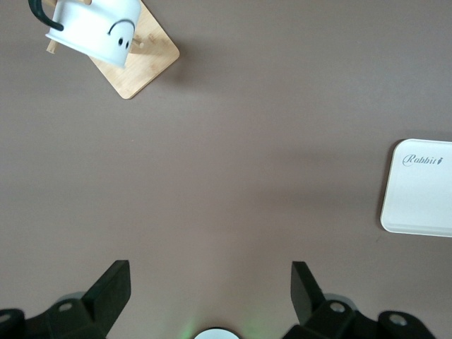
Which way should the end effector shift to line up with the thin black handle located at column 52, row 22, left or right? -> left
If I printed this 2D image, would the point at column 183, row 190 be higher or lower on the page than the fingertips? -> higher
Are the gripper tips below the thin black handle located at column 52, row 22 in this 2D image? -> yes
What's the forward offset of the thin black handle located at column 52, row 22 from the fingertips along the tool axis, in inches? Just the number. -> 6.2
